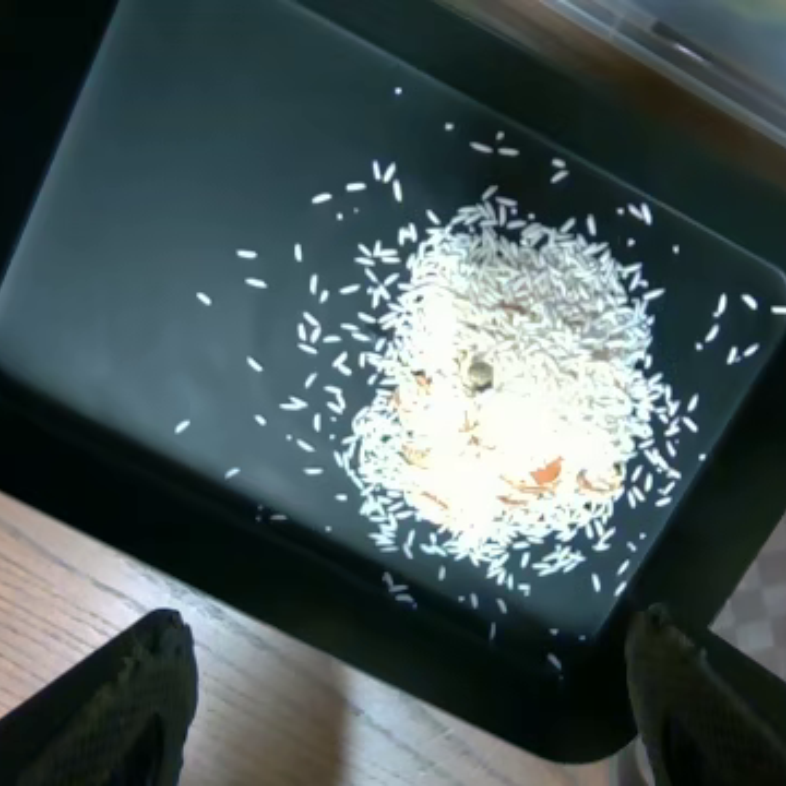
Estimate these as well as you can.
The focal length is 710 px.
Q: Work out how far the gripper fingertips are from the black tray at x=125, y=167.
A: About 0.204 m from the black tray at x=125, y=167.
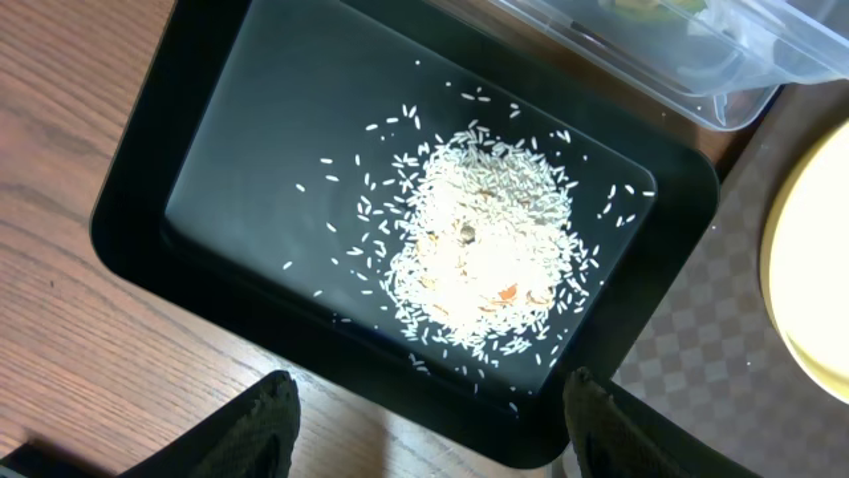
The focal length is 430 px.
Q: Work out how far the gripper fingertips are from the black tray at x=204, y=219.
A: About 0.207 m from the black tray at x=204, y=219.
